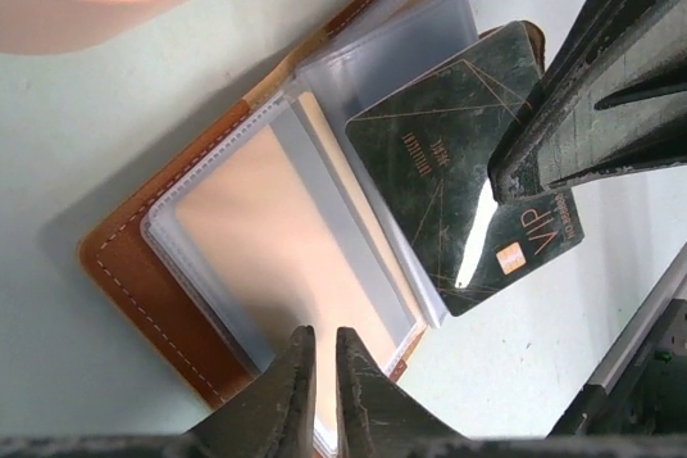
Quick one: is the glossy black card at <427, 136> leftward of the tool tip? no
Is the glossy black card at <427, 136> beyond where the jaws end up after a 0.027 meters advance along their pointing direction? yes
